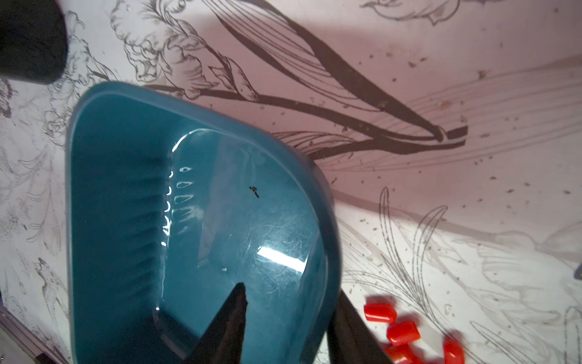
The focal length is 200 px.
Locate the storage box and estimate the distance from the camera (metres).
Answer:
[94, 195], 0.145 metres

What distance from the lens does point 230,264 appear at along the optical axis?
0.17 meters

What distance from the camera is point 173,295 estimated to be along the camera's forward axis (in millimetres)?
204

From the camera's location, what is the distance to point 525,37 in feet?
0.30

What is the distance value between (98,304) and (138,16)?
0.22 metres

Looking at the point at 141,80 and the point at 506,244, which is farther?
the point at 141,80

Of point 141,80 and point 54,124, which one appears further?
point 54,124

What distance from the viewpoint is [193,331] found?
0.654 ft

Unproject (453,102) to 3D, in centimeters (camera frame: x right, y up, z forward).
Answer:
(8.6, 3.6, 10.4)

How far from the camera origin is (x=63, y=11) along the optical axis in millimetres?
204

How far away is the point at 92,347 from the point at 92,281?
0.06 meters

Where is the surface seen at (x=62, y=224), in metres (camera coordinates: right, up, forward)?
(-0.297, -0.057, 0.272)

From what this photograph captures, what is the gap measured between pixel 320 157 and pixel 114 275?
191 mm

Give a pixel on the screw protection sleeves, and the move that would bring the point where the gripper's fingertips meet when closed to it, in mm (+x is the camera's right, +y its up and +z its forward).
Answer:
[403, 332], offset (72, -38, 31)

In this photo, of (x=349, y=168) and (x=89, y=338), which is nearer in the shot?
(x=349, y=168)

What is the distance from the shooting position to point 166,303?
0.686 feet

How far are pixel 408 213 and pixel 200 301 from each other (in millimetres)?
188

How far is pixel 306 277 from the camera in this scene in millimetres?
143

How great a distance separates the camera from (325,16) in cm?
11.9

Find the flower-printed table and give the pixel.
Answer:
(440, 94)
